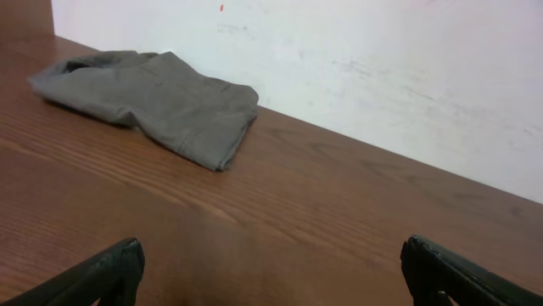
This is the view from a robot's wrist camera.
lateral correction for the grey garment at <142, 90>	Left.
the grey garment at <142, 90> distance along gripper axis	35.5 cm.
